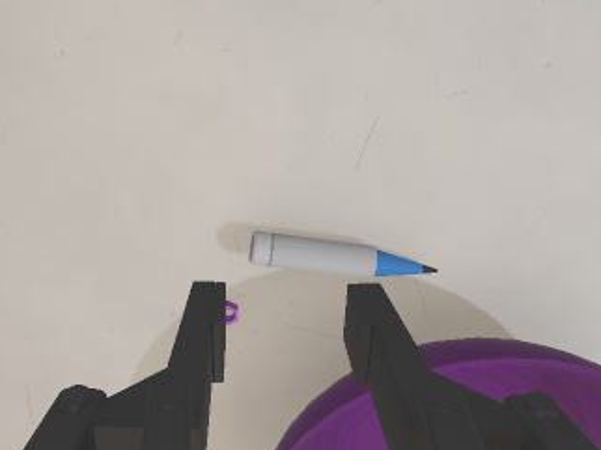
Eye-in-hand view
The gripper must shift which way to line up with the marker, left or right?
right
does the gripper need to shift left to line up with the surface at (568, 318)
no
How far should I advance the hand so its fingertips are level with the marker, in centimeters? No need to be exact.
9 cm
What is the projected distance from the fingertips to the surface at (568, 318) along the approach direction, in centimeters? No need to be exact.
11 cm
